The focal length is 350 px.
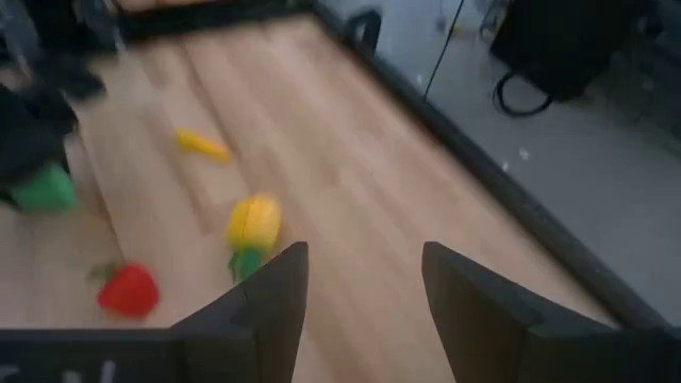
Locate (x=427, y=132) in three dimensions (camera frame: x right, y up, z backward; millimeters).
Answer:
(125, 85, -482)

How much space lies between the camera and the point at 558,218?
5.078 ft

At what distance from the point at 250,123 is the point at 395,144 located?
189 mm

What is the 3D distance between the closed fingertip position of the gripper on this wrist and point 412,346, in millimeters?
242

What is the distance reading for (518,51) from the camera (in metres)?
2.102

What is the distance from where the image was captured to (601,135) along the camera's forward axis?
6.385ft

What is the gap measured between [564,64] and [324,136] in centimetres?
209.0

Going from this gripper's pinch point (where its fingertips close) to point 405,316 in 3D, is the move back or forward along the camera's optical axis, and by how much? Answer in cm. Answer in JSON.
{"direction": "forward", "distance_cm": 21.7}

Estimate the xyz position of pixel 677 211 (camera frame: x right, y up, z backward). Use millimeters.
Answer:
(1672, -89, -1690)

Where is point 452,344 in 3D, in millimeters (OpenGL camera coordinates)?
(29, -38, -86)

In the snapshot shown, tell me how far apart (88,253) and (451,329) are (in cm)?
34.3

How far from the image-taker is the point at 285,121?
0.450 metres

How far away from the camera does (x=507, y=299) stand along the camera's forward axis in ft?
0.224

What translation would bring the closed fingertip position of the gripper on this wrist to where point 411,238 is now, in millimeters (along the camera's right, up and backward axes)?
(69, -31, -268)

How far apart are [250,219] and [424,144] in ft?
0.870

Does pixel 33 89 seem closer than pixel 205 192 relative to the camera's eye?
Yes

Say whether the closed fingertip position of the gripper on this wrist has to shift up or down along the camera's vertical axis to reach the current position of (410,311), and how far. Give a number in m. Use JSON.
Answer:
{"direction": "down", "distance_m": 0.094}

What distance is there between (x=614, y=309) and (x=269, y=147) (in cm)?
41.8

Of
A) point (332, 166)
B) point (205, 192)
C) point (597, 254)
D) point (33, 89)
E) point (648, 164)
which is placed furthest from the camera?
point (648, 164)

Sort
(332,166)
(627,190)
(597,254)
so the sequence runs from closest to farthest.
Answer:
(332,166), (597,254), (627,190)

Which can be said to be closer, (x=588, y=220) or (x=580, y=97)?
(x=588, y=220)

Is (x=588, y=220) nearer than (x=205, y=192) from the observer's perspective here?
No

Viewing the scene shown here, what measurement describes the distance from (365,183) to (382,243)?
7.9 cm

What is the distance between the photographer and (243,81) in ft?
1.586

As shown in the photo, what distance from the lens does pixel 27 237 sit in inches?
12.32

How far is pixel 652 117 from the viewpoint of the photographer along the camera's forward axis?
6.997 feet

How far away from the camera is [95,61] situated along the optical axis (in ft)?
1.516
